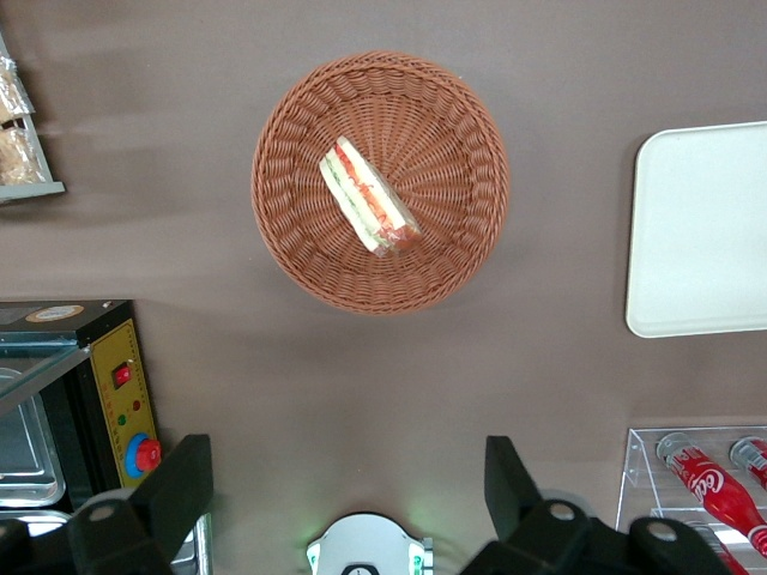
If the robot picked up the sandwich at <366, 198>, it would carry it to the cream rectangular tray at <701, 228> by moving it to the right in the frame.
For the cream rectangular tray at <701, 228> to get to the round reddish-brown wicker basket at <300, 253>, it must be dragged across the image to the left.
